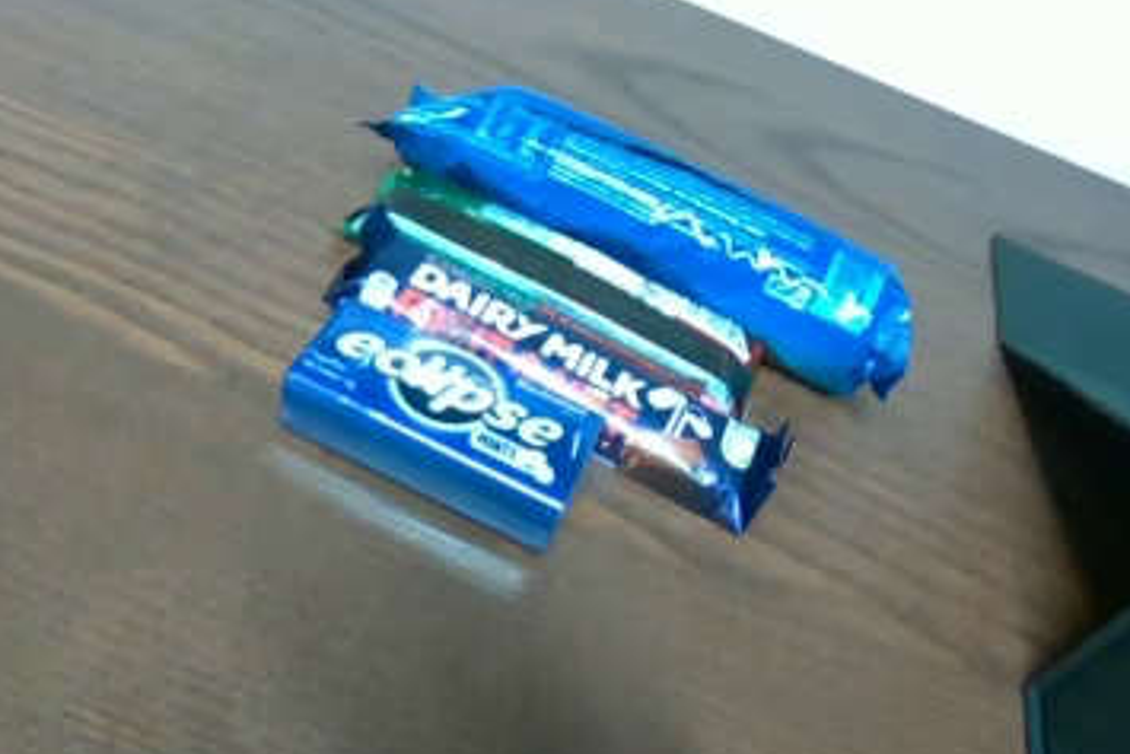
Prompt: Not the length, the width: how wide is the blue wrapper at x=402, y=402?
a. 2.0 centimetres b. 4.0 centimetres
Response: b

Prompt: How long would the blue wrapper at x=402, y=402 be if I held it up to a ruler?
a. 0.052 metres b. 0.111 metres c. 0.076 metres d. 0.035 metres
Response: c

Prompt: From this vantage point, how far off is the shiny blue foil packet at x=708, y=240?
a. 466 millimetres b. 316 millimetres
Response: b

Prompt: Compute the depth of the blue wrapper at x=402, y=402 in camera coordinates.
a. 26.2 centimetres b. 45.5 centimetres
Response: a

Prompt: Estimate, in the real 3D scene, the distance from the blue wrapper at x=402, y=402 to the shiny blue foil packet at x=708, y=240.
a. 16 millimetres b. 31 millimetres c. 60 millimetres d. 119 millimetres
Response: d

